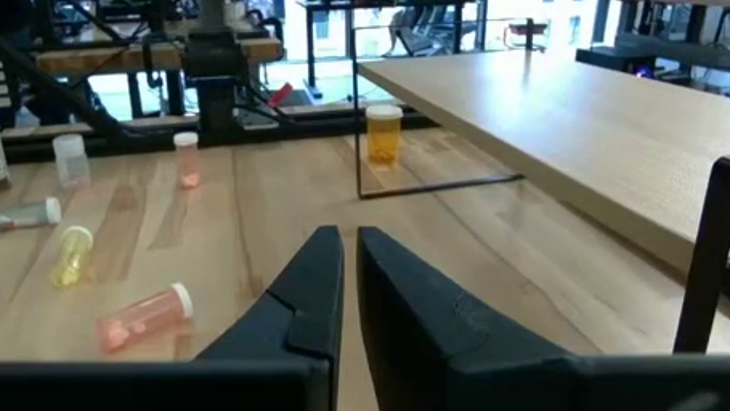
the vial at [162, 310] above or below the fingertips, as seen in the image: Below
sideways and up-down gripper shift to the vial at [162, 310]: Left 11.4 cm; down 17.1 cm
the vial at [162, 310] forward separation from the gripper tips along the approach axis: 21.0 cm
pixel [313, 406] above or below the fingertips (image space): Below
